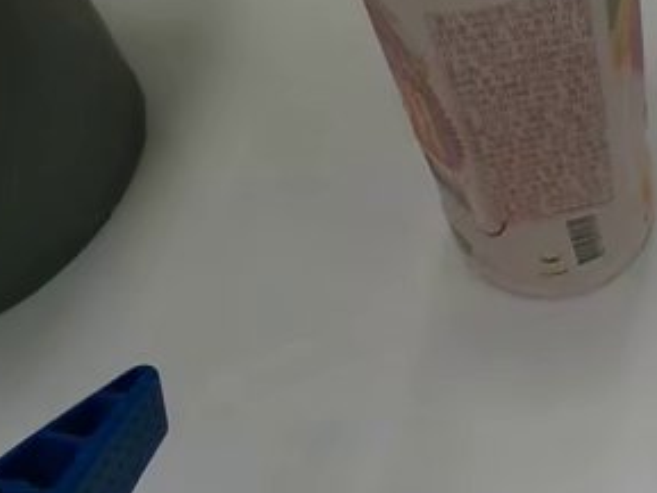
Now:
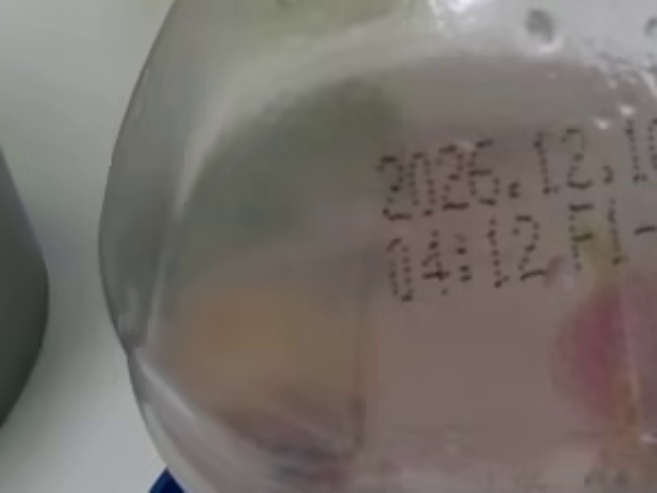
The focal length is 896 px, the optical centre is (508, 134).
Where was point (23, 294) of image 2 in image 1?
[114, 64]
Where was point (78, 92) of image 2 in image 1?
out of view
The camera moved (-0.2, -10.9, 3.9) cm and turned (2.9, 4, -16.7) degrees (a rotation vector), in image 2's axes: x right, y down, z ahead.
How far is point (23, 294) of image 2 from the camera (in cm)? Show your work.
Match in image 1: (114, 64)
Lens distortion: small
Without the rotation = (114, 64) rotated by (-2.9, -4, 16.7) degrees = (72, -15)
Shift in y = -15 - 294 = -309 px
Pixels from centre = -15 - 134 = -149 px
Depth = (focal length * move down - pixels from centre * move ahead) / shift = (896 * (-10.9) - (-149) * 3.9) / (-309) = (-9766.4 - (-581.1)) / (-309) = -9185.3 / (-309) = 29.7 cm
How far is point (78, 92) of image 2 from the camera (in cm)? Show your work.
Match in image 1: out of view, so can't triangulate
Depth by eye ~ 38.9 cm
